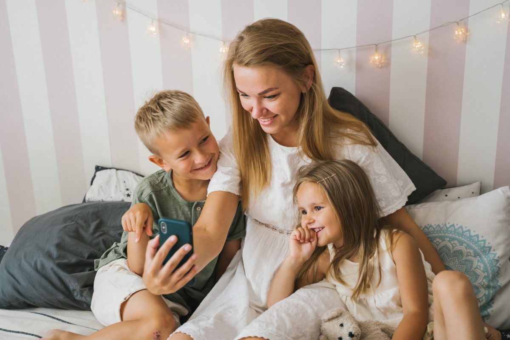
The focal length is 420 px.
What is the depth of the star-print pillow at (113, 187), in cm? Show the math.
Endpoints: (84, 201), (143, 176)
Actual span ~ 29.5 cm
Span in the image = sqrt((143 - 84)**2 + (201 - 176)**2) = 64 px
Distance = focal length * actual span / span in the image = 420 * 29.5 / 64 = 193.6 cm
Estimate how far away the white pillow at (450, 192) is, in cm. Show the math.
Endpoints: (419, 202), (480, 189)
Actual span ~ 23.0 cm
Span in the image = sqrt((480 - 419)**2 + (202 - 189)**2) = 62 px
Distance = focal length * actual span / span in the image = 420 * 23.0 / 62 = 155.8 cm
